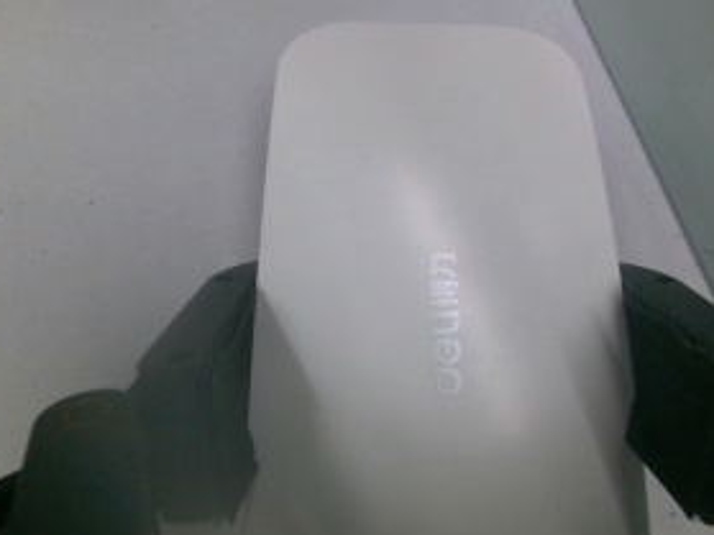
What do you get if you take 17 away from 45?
28

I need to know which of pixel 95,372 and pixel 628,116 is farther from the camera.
pixel 628,116

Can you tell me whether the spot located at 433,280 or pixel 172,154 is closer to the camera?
the spot located at 433,280

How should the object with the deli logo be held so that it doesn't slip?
Grip both sides firmly but gently

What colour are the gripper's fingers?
The gripper's fingers are dark grey or black.

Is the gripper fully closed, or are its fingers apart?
The gripper's fingers are apart, with an object between them.

